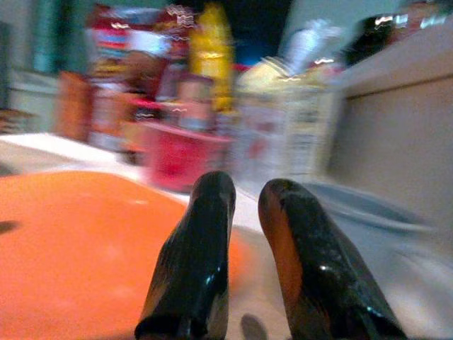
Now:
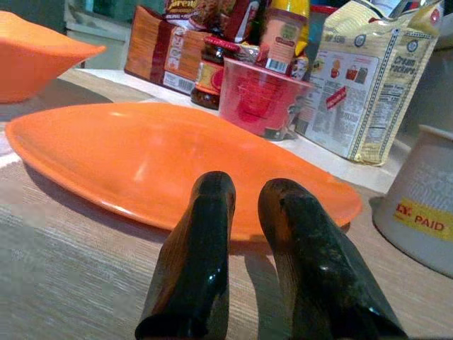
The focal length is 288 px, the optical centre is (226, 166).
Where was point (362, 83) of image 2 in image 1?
[275, 134]
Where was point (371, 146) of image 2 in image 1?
hidden
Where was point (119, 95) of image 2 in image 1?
[29, 163]
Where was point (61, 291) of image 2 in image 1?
out of view
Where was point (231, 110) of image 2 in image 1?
[153, 169]
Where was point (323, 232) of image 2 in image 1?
on the gripper
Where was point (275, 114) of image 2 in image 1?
[194, 170]
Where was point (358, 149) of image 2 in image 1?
hidden
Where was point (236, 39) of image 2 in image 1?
[161, 98]
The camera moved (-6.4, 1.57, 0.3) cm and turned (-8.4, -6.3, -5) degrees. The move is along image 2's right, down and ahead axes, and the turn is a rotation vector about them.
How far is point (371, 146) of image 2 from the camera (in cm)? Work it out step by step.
In image 1: hidden, so can't triangulate
Depth: about 41.6 cm
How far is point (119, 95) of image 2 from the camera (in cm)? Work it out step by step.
In image 1: (29, 163)
Lens distortion: small
With the camera's turn undone = (29, 163) rotated by (8.4, 6.3, 5) degrees = (72, 107)
Shift in x = 72 - 119 = -47 px
Pixels from centre = 72 - 226 = -154 px
Depth = (focal length * move right - pixels from centre * move ahead) / shift = (288 * (-6.4) - (-154) * 0.3) / (-47) = (-1843.2 - (-46.2)) / (-47) = -1797 / (-47) = 38.2 cm
